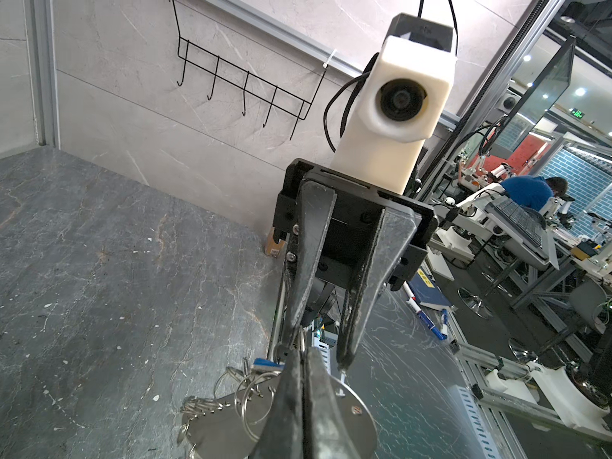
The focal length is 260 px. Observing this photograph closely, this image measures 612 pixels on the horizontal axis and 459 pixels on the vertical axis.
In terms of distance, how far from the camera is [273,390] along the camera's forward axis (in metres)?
0.209

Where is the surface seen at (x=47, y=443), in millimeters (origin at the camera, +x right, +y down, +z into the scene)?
(-303, 233, 312)

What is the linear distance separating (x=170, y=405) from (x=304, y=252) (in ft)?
1.310

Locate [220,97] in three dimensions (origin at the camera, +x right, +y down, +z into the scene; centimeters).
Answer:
(-22.3, -32.3, 65.9)

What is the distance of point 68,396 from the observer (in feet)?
1.140

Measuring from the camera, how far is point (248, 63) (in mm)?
616

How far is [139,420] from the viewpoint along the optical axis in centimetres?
35.9

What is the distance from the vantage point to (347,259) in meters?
0.178

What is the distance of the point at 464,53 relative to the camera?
58.3cm

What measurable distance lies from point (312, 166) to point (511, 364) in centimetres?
91.3

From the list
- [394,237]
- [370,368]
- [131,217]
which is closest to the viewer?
[394,237]

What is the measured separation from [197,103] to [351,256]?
0.673 meters

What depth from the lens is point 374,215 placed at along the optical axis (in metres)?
0.152

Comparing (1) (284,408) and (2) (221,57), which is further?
(2) (221,57)

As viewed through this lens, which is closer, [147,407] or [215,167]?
[147,407]

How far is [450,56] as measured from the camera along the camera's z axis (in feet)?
0.332

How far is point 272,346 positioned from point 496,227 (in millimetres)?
666
